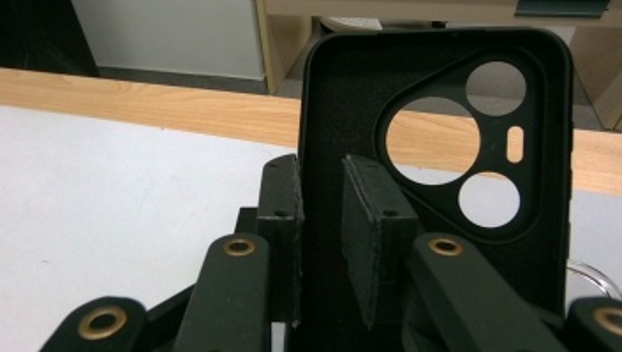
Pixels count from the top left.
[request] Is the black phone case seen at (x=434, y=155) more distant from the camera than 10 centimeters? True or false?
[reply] True.
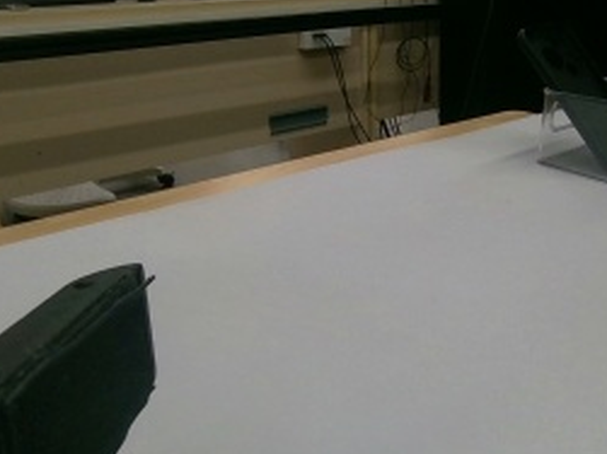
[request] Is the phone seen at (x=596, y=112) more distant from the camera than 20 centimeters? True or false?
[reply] True.
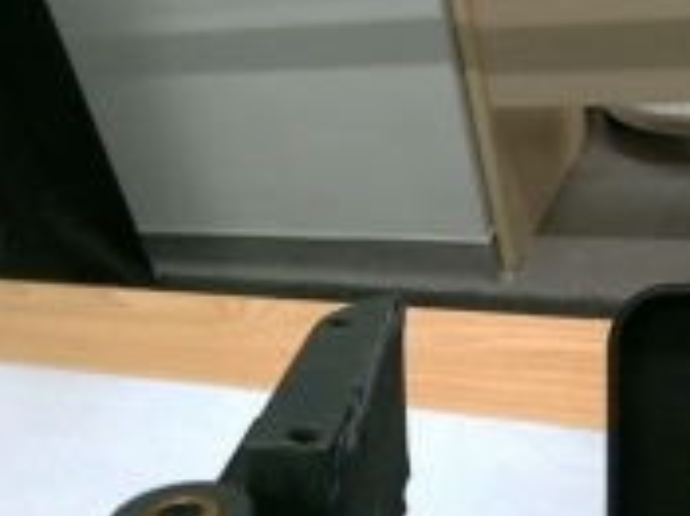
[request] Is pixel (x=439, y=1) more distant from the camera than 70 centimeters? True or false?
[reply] True.
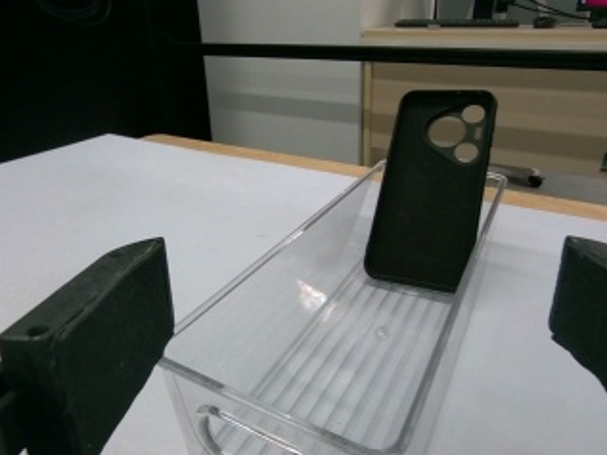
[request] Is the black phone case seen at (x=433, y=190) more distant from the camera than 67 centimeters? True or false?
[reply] False.
